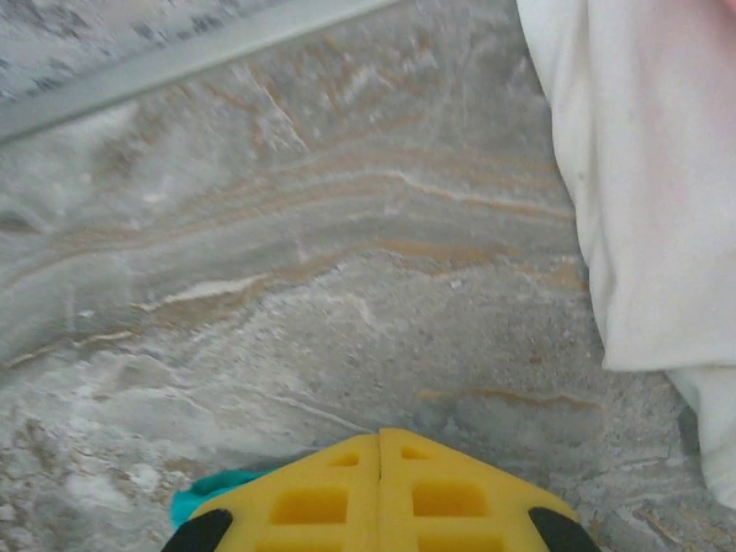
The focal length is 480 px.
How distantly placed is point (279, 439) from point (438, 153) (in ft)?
0.458

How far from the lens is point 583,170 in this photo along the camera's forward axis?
0.169 m

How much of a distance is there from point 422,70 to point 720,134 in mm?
114

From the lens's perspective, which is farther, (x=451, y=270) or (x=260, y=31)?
(x=260, y=31)

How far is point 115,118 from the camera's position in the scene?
25.8cm

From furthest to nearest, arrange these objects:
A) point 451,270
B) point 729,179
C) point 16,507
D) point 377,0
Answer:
1. point 16,507
2. point 377,0
3. point 451,270
4. point 729,179

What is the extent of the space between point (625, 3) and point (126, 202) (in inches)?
9.37

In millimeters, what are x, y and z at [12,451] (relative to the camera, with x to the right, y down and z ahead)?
(-189, 93, 256)

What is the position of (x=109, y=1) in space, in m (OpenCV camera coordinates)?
(-0.129, -0.137, 0.239)

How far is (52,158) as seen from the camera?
0.886ft

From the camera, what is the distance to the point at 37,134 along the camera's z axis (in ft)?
0.910

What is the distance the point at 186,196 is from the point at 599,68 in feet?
0.617

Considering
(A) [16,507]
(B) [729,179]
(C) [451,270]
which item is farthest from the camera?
(A) [16,507]

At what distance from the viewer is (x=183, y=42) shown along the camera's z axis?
258 mm

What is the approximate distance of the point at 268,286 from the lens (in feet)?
0.717

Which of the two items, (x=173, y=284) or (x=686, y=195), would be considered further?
(x=173, y=284)

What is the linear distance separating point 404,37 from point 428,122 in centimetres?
4.2

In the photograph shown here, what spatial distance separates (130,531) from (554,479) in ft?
0.637

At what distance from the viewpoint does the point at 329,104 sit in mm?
218

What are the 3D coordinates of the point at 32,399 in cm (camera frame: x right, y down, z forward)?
(-17.8, 6.6, 25.5)

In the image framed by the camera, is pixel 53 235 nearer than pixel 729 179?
No

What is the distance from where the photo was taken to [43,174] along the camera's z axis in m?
0.271

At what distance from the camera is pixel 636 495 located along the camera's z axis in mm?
164
